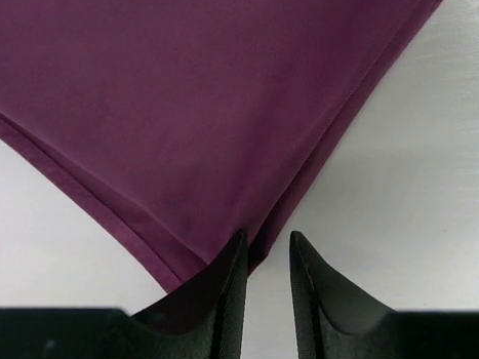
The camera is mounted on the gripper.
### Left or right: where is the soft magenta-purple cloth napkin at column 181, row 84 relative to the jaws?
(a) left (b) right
a

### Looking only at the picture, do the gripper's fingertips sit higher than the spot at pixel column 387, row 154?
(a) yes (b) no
b

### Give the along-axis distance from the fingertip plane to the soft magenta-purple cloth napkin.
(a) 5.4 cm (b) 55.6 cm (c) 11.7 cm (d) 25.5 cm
a

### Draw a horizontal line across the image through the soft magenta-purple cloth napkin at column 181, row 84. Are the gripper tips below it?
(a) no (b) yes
b

